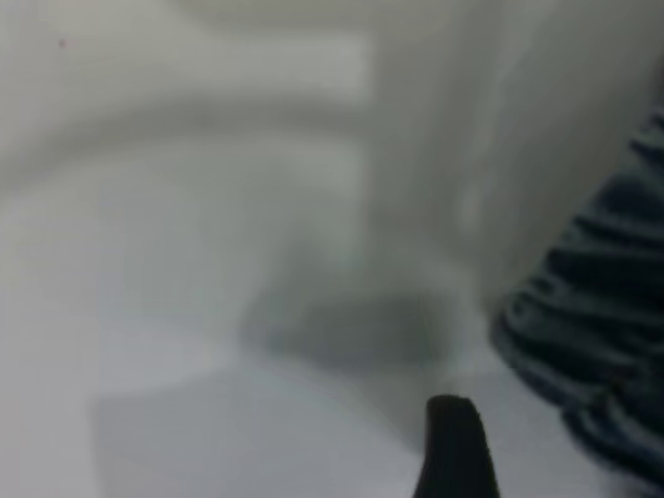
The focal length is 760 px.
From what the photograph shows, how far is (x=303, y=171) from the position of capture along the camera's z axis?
0.377 ft

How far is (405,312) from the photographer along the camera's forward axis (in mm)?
121

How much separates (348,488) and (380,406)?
1.5cm

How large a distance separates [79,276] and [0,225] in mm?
13

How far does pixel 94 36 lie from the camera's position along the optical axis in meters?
0.11

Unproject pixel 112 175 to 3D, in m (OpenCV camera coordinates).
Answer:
(-0.032, -0.011, 0.113)

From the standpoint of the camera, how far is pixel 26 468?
120 millimetres

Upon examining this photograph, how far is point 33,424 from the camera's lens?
4.67 inches

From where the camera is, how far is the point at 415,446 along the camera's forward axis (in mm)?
125

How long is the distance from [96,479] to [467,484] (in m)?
0.06

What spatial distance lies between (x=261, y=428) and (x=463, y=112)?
5.9cm

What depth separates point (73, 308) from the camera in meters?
0.12

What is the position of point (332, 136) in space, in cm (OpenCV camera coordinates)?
(0.0, -1.7, 11.4)

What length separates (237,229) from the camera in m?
0.12

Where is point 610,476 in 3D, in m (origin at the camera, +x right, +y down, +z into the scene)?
(0.047, 0.039, 0.129)

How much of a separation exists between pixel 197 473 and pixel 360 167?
5.5cm

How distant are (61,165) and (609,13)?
0.274 ft

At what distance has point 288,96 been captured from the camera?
11.3 cm
